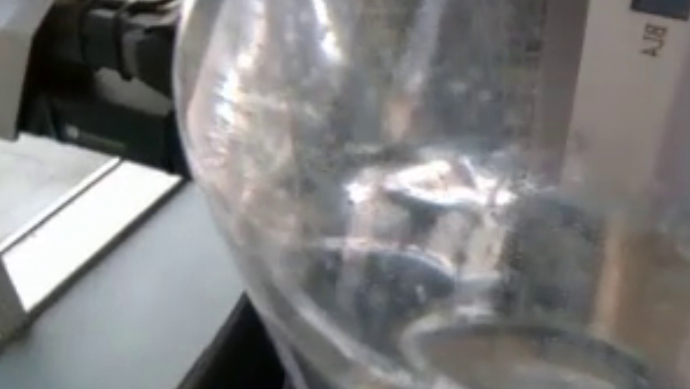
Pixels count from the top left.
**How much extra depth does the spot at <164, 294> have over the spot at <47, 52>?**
1.81 metres.

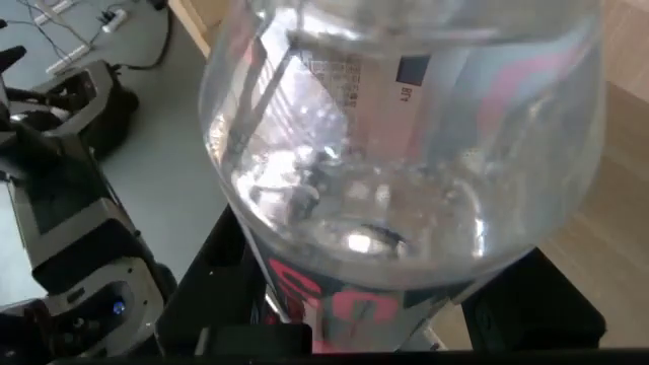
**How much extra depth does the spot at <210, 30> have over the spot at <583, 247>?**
0.35 metres.

